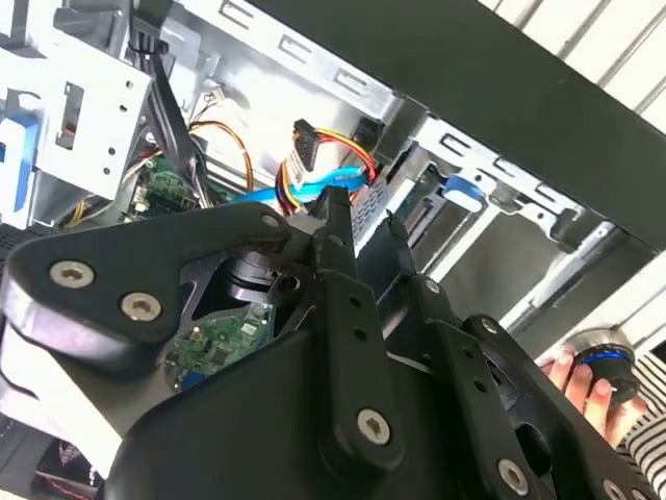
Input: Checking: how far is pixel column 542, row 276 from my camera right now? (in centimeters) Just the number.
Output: 19.9
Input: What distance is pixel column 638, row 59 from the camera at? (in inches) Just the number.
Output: 11.5
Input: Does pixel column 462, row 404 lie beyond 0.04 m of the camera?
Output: yep
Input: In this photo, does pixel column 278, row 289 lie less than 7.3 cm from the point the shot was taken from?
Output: nope
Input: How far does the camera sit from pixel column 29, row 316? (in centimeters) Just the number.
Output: 6.1
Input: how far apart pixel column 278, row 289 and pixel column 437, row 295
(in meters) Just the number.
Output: 0.047
